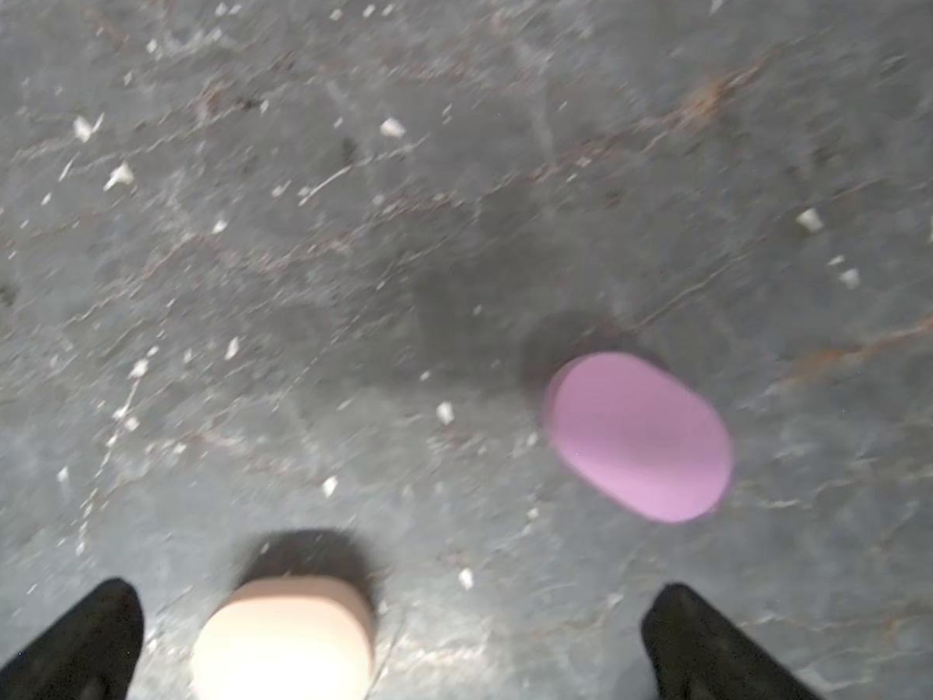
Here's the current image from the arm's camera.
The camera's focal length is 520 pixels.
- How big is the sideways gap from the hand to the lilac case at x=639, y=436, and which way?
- right: 8.0 cm
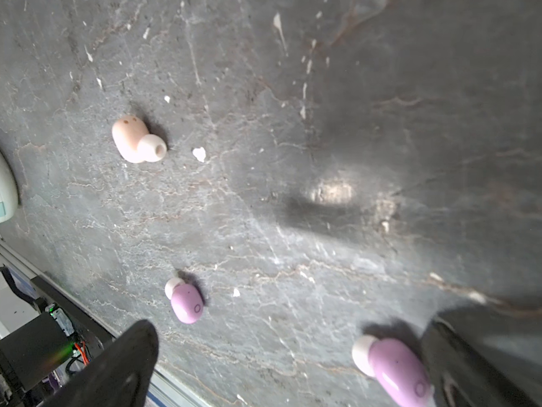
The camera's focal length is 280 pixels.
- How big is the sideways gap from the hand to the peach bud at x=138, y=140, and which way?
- left: 7.1 cm
